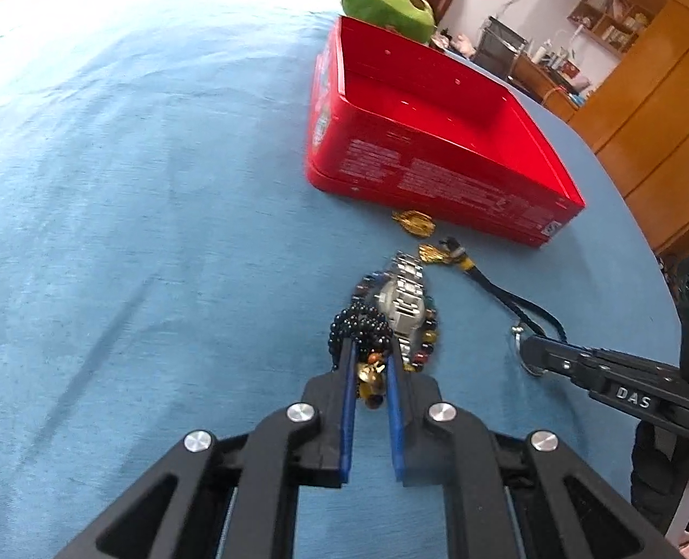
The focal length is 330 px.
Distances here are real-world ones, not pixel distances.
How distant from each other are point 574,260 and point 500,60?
2183mm

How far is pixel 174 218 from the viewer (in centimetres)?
16.9

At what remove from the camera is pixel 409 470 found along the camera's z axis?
0.068 metres

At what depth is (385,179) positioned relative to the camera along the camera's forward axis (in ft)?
0.690

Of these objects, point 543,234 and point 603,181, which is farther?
point 603,181

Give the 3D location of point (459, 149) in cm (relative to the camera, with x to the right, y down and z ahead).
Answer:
(7.1, -8.1, 18.6)

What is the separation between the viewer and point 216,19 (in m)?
0.322

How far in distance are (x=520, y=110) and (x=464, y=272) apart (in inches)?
10.69

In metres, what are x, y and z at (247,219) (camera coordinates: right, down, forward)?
(-0.057, -0.035, 0.188)

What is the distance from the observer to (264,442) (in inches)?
2.68

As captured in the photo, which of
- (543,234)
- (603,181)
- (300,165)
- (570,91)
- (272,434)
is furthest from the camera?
(570,91)

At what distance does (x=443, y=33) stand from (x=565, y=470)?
304.9 centimetres

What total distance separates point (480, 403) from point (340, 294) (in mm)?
108

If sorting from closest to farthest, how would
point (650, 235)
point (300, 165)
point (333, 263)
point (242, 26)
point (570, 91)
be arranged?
point (333, 263) < point (300, 165) < point (242, 26) < point (650, 235) < point (570, 91)

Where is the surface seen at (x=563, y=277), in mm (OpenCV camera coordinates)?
(223, -1, 287)

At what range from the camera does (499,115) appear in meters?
0.377

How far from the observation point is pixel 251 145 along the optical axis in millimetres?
219

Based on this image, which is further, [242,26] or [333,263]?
[242,26]

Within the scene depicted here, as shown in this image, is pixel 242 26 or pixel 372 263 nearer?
pixel 372 263

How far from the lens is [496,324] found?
0.218m

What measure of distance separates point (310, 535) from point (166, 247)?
158 mm

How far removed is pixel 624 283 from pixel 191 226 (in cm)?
53.2

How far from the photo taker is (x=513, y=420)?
0.182 meters
